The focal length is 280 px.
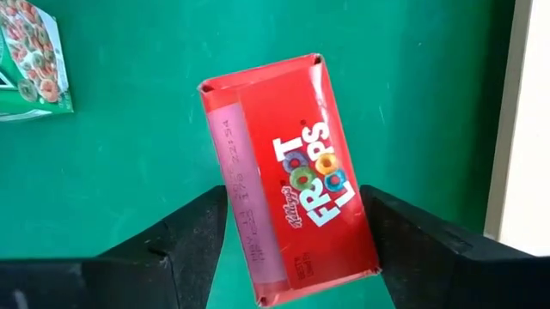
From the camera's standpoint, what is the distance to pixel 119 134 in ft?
0.659

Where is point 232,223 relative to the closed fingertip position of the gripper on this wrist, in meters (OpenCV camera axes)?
(-0.040, 0.033, 0.094)

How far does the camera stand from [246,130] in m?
0.082

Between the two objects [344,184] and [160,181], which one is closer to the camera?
[344,184]

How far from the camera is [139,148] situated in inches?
7.91

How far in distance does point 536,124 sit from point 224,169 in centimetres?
18.9

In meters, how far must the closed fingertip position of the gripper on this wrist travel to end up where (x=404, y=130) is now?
0.131

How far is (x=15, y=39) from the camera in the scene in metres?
0.163

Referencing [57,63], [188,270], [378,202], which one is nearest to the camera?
[188,270]

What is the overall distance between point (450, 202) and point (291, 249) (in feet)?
0.568

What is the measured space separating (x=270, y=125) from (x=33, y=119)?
210 millimetres

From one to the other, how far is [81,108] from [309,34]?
6.83 inches

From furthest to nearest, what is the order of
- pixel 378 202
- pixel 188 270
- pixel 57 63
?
1. pixel 57 63
2. pixel 378 202
3. pixel 188 270

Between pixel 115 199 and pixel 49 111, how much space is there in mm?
71

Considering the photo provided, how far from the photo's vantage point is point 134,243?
6.4 centimetres

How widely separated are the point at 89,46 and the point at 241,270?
196mm

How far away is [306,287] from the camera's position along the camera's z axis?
0.270 ft

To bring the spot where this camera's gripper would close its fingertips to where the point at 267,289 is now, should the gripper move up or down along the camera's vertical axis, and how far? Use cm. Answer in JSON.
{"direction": "down", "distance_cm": 2.3}

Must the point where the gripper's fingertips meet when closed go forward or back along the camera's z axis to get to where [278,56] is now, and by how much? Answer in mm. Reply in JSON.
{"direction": "forward", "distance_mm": 93}

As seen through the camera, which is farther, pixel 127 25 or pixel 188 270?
pixel 127 25

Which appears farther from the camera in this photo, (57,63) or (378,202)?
(57,63)

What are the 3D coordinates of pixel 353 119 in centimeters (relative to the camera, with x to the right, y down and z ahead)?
(5.8, -2.4, 20.3)

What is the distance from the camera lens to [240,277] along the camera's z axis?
202mm

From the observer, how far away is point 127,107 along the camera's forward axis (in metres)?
0.201

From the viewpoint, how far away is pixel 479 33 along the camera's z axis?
205 mm

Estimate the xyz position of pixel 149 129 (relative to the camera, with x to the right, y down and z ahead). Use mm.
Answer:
(-89, -17, 201)

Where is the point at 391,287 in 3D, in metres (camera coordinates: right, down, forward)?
(0.036, 0.042, 0.086)
